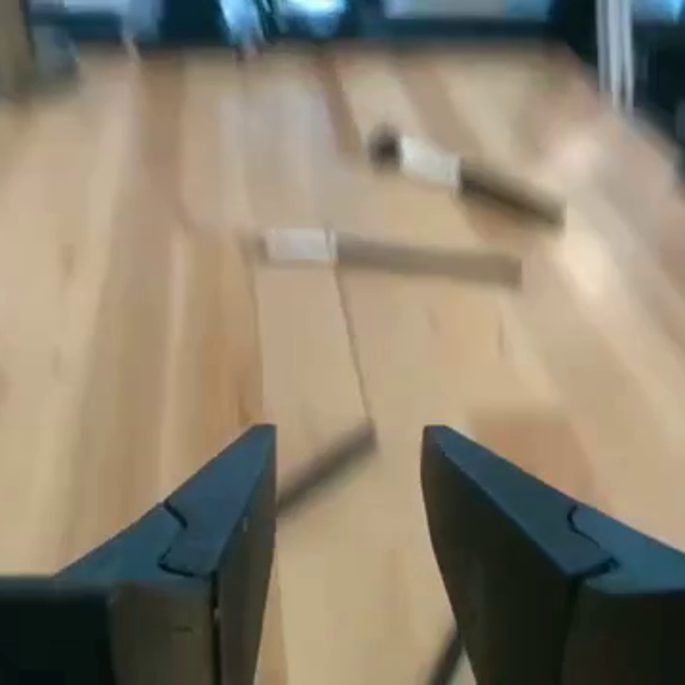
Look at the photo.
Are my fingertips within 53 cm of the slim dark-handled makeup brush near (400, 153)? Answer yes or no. yes
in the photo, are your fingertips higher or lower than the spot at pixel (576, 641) higher
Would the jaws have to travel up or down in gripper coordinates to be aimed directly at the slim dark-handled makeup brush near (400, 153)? up
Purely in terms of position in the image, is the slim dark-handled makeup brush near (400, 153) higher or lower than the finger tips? higher
